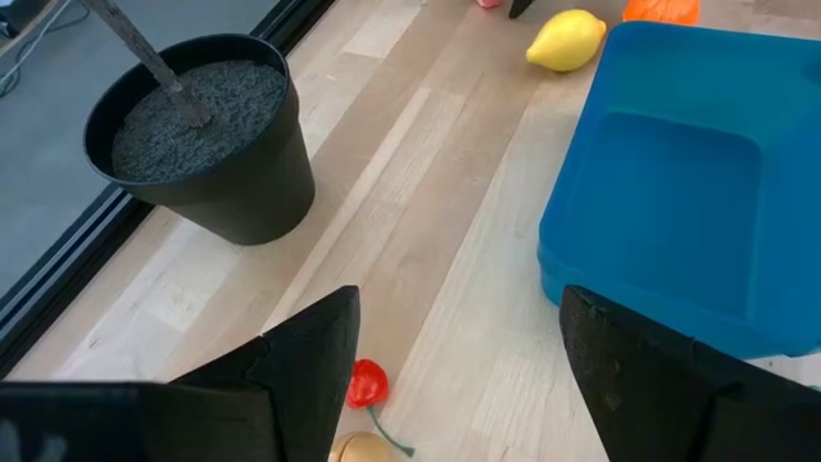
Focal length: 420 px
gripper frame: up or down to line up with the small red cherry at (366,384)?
down
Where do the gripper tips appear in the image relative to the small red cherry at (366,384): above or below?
above
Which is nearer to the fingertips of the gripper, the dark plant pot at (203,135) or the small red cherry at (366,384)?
the small red cherry
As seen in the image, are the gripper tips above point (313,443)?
yes
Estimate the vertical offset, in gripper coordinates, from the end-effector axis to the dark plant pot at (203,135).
up: 2.8 cm
